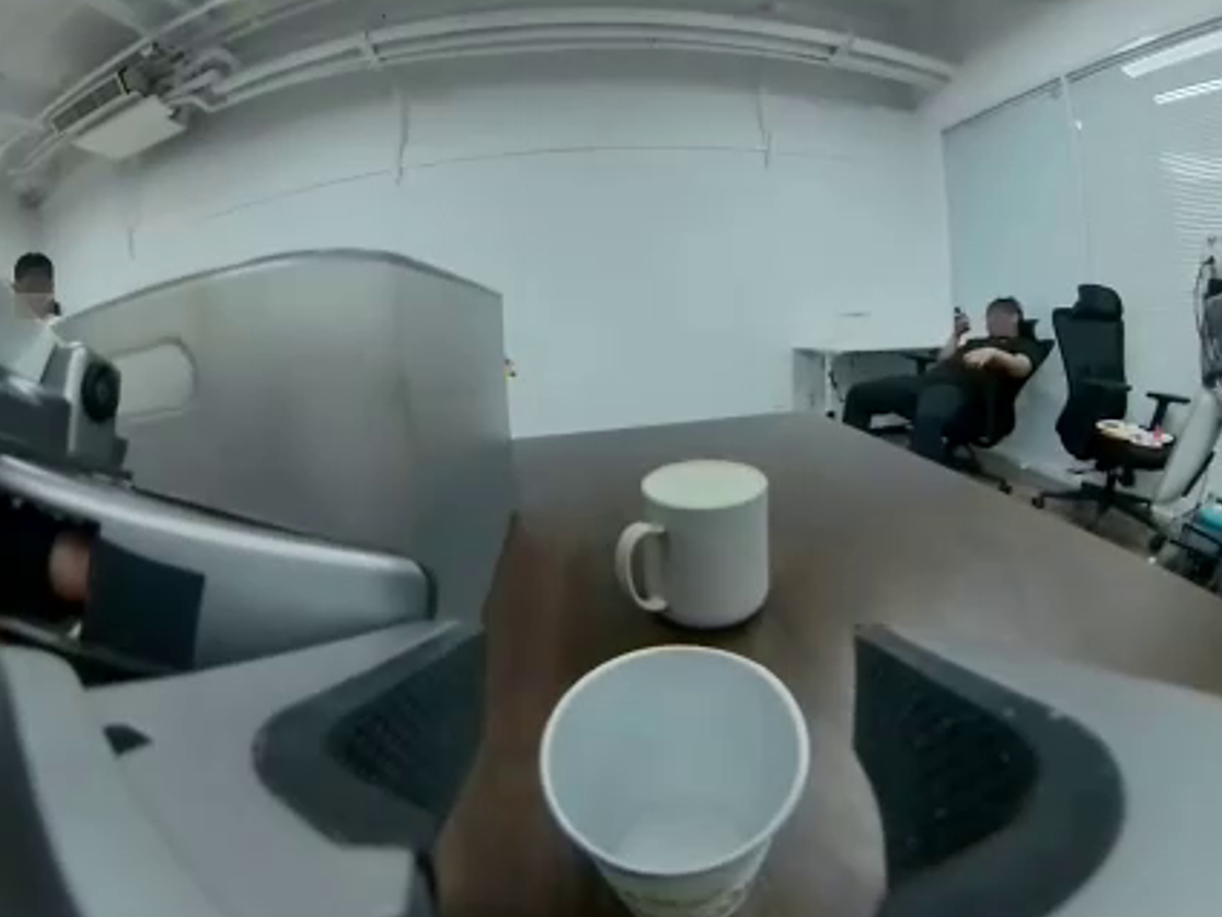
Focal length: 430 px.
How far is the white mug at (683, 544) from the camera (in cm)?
27.5
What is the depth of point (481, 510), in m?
0.33
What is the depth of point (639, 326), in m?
2.83
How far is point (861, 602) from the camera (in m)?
0.29
